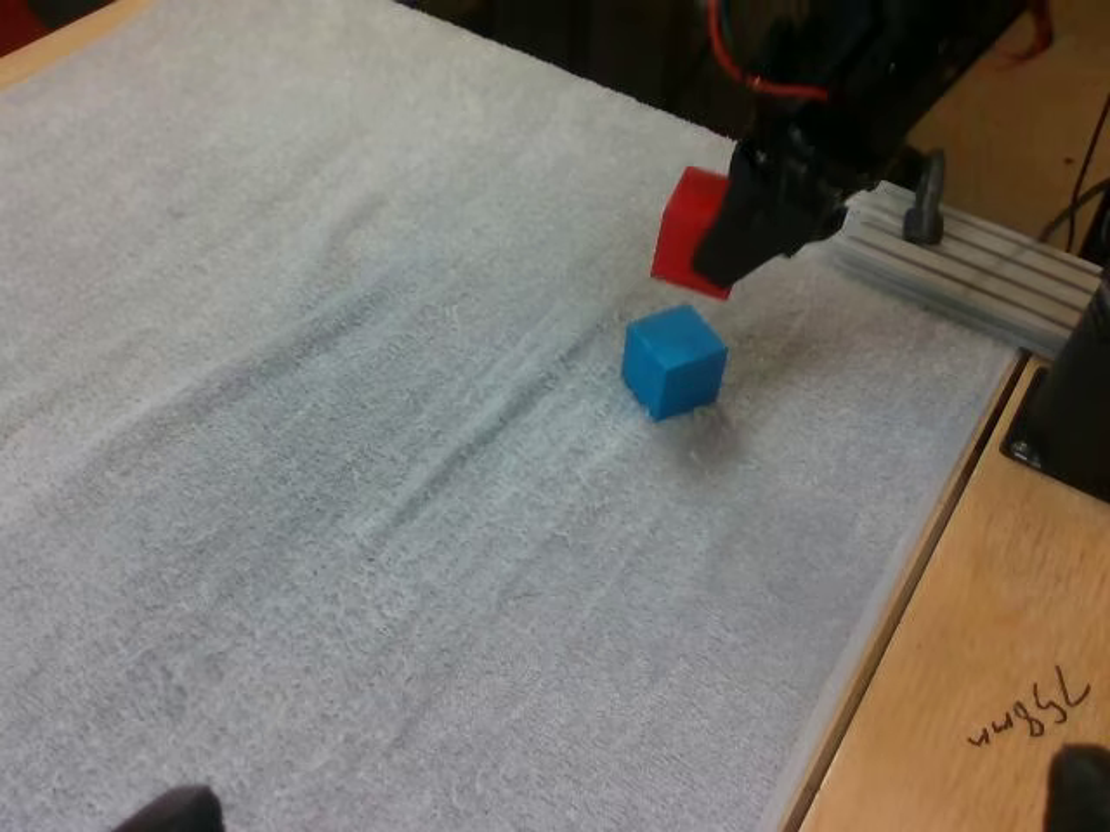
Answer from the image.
teleop here, will the blue cube fit between the pads at 8 cm open?
1) No
2) Yes
Answer:
2
